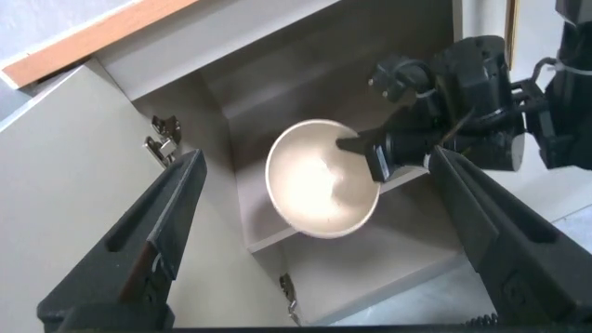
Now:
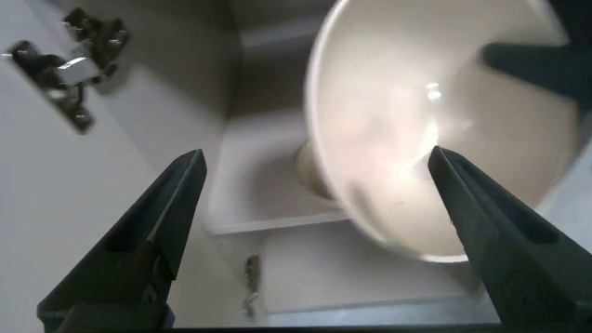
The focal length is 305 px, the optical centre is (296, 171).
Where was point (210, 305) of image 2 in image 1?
[266, 303]
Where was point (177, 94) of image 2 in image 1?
[205, 157]
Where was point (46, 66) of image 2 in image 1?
[157, 148]
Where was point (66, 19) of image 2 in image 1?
[152, 123]
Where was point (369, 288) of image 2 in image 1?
[381, 275]
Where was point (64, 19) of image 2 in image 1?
[152, 122]
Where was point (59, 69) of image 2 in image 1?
[161, 149]
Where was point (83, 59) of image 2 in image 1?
[169, 140]
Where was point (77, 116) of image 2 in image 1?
hidden
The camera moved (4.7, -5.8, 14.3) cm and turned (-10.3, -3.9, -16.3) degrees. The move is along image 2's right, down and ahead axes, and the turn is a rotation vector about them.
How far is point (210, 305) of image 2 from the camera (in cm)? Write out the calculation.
In image 1: (266, 303)
Lens distortion: small
Without the rotation = (266, 303) rotated by (10.3, 3.9, 16.3) degrees = (262, 232)
Shift in y = 232 - 305 = -73 px
Pixels from centre = 232 - 171 = 61 px
Depth = (focal length · move down - pixels from centre · move ahead) / shift = (305 · (-5.8) - 61 · 14.3) / (-73) = (-1769 - 872.3) / (-73) = -2641.3 / (-73) = 36.2 cm
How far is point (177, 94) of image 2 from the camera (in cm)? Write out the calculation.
In image 1: (205, 157)
Lens distortion: small
Without the rotation = (205, 157) rotated by (10.3, 3.9, 16.3) degrees = (240, 80)
Shift in x = 240 - 177 = 63 px
Pixels from centre = 240 - 296 = -56 px
Depth = (focal length · move right - pixels from centre · move ahead) / shift = (305 · 4.7 - (-56) · 14.3) / 63 = (1433.5 - (-800.8)) / 63 = 2234.3 / 63 = 35.5 cm
